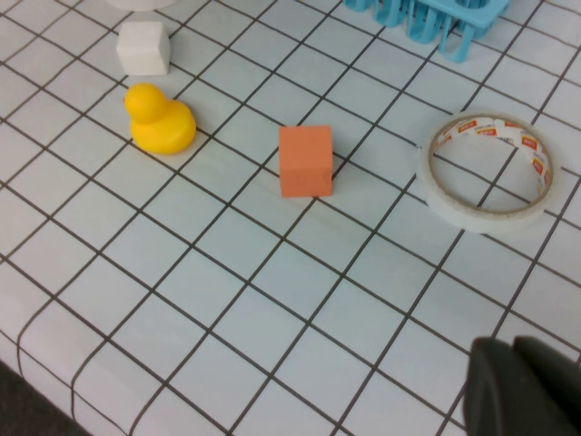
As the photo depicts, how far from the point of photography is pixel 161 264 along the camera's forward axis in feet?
1.222

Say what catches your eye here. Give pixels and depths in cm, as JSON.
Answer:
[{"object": "orange cube", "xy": [307, 162], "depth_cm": 36.6}, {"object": "tape roll", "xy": [487, 163], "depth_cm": 40.5}]

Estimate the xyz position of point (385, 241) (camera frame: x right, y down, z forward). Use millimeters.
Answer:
(70, 12, 376)

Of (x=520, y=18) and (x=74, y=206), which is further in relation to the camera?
(x=520, y=18)

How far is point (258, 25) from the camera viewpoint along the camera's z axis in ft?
1.582

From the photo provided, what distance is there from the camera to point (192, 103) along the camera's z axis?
442mm

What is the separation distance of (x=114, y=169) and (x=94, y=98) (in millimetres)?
75

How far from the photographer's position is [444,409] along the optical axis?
321 millimetres

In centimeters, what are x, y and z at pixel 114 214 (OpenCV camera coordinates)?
(-12.0, -0.7, 39.3)

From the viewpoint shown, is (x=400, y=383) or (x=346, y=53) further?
(x=346, y=53)

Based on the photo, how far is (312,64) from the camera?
458mm

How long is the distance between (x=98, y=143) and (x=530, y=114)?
0.334 meters

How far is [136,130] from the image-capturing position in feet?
1.342

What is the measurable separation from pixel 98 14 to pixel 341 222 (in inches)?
11.84

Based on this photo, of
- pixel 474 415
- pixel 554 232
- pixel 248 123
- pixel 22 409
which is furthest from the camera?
pixel 22 409

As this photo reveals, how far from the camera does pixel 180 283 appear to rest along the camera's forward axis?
1.197 feet

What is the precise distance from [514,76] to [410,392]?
0.272 meters

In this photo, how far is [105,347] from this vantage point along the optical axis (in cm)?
34.6
